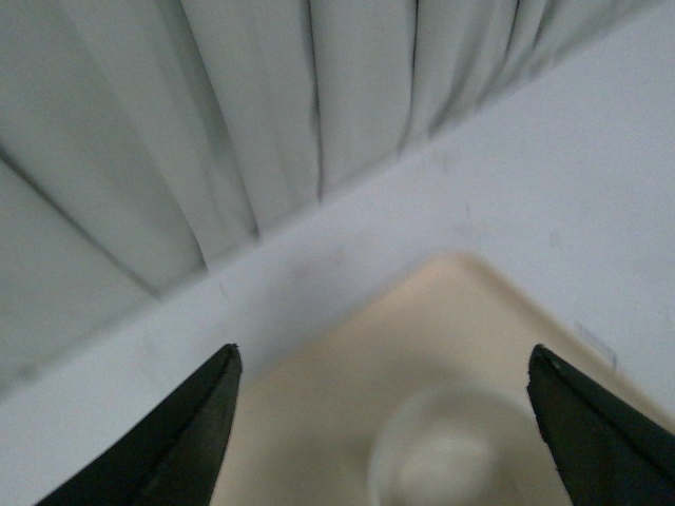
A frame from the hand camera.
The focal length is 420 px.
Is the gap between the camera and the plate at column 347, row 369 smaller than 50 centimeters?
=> Yes
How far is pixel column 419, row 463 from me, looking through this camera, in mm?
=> 254
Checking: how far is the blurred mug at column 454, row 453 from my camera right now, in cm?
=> 25.5
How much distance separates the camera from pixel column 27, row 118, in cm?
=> 22.0
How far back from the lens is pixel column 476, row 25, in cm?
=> 36.5
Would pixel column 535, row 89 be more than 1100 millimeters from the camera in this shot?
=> No
